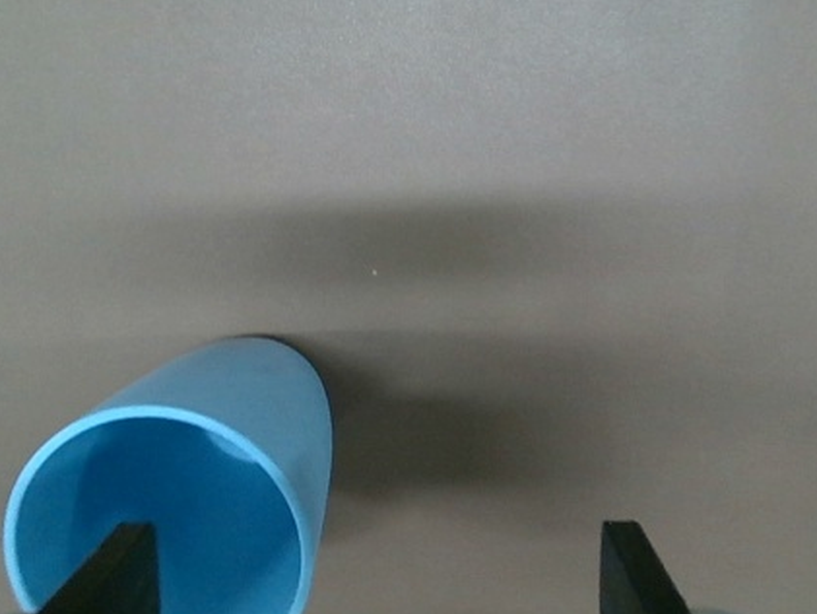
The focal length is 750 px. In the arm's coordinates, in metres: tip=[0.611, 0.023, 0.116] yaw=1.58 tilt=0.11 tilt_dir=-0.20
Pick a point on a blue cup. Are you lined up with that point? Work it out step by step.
Blue cup: pixel (173, 546)
Where the gripper would land: (409, 356)
Error right in the image ~ -0.073 m
Error up in the image ~ -0.044 m
Image right, in the arm's axes = (cos(yaw), sin(yaw)) = (cos(1.58), sin(1.58)) = (-0.009, 1.000)
Image up, in the arm's axes = (-sin(yaw), cos(yaw)) = (-1.000, -0.009)
Move = error right * image right + error up * image up = -0.073 * (-0.009, 1.000) + (-0.044) * (-1.000, -0.009) = (0.045, -0.073) m
Goal = tip + move = (0.611, 0.023) + (0.045, -0.073) = (0.656, -0.050) m
Length of the move = sqrt(0.045**2 + (-0.073)**2) = 0.086 m
Lined up (within 0.02 m)? 0.086 >= 0.02, so no
